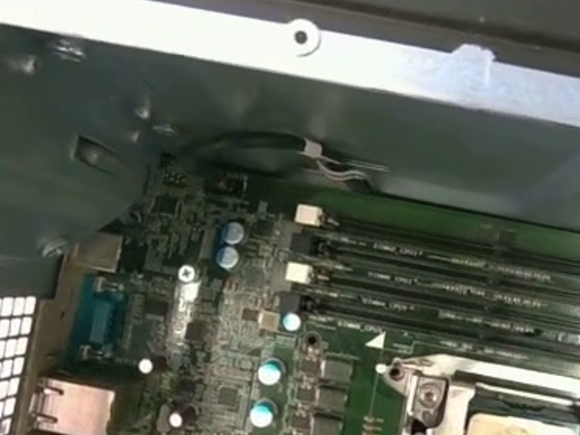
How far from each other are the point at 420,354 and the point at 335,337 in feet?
0.103

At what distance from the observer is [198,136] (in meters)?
0.183

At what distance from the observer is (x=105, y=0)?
0.087 m

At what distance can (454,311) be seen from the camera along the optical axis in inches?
8.66

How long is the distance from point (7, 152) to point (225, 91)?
4.7 cm

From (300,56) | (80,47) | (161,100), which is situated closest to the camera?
(300,56)

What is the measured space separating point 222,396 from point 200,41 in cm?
16.7

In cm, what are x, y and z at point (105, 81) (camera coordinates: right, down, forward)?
(-4.1, -3.0, 14.5)

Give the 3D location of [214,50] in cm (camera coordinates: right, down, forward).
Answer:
(-1.0, -2.2, 8.5)

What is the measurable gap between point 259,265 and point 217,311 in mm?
23

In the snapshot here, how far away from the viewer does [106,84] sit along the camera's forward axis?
0.147 meters

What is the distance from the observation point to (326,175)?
21.5 cm

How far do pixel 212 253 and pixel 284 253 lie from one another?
2.7 centimetres

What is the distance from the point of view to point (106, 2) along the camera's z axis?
87 mm

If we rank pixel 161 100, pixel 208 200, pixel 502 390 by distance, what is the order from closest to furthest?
pixel 161 100, pixel 502 390, pixel 208 200

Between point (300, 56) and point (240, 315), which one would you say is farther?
point (240, 315)

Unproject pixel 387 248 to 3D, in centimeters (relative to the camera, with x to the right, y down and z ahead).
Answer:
(3.6, 1.1, 22.4)

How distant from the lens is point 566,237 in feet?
0.714

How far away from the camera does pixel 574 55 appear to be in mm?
79

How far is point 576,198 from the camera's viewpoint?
0.176m

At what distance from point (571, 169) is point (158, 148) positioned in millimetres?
119

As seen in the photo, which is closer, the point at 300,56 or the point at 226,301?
the point at 300,56
